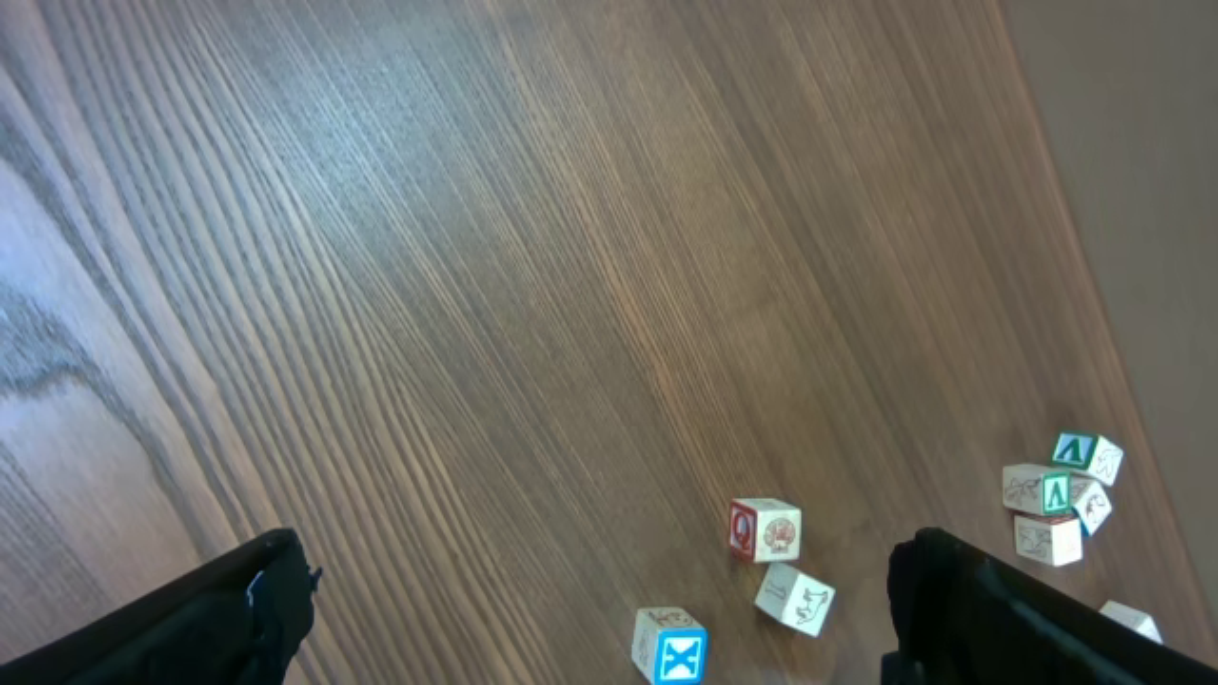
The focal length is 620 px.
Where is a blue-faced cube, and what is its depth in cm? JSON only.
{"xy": [670, 645], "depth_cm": 32.8}
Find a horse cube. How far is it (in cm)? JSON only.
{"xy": [792, 596], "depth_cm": 35.6}
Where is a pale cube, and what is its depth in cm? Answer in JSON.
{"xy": [1047, 535], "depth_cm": 43.8}
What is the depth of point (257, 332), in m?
0.290
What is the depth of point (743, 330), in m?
0.381
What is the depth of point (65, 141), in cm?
26.5
